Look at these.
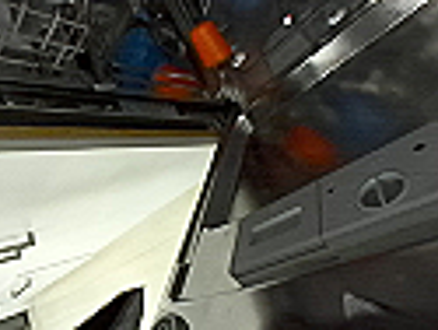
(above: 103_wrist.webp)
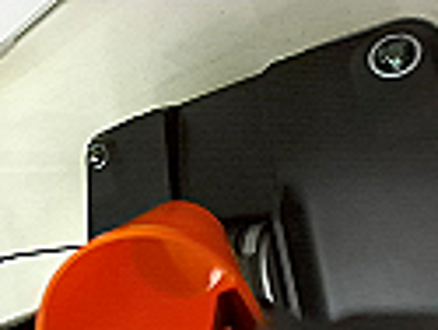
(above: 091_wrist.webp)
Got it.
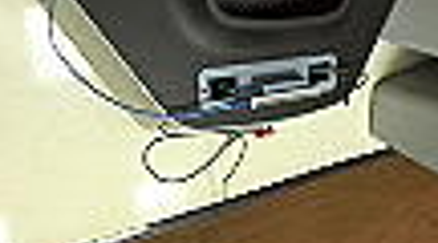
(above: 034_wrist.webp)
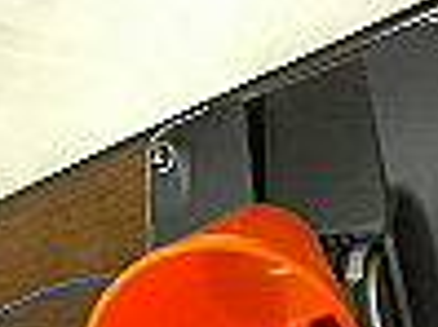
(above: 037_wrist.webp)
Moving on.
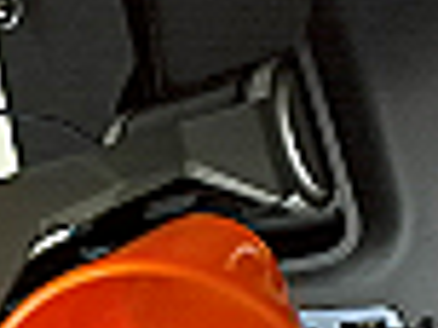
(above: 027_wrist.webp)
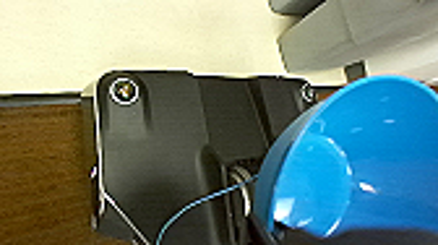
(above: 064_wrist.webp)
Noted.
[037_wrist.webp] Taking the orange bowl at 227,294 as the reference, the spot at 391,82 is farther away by 11 inches.
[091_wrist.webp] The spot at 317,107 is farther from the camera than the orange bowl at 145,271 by 11 inches.
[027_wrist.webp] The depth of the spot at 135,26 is 22 inches.
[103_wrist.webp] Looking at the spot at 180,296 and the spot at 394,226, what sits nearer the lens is the spot at 394,226.
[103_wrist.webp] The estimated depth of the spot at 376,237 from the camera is 9 inches.
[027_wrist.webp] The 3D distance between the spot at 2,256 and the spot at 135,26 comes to 16 inches.
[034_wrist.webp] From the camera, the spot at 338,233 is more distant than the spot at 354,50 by 29 inches.
